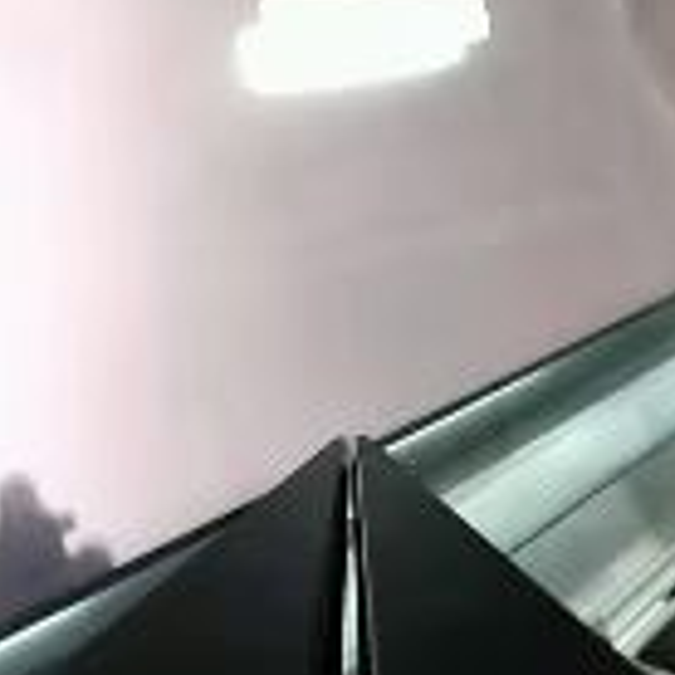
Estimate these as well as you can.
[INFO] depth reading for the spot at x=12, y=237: 388 mm.
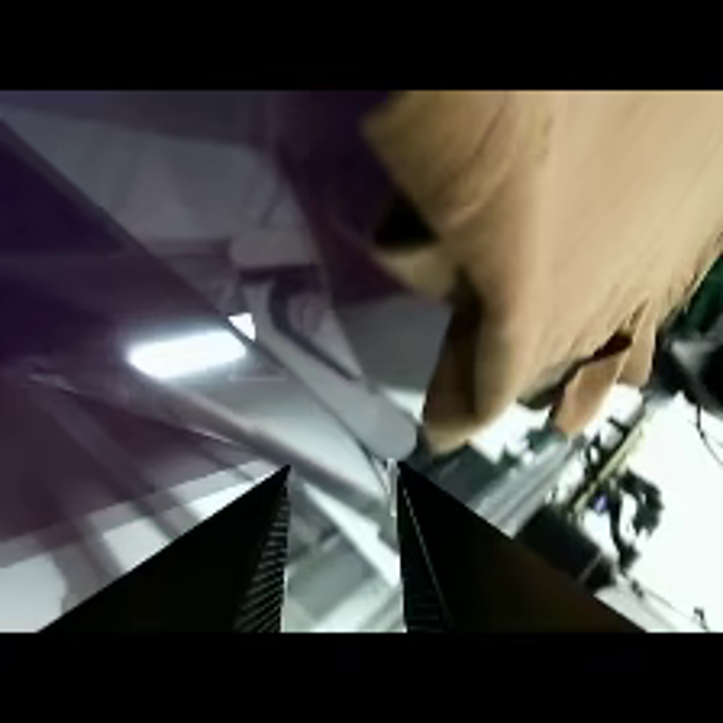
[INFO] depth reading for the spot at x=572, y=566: 705 mm.
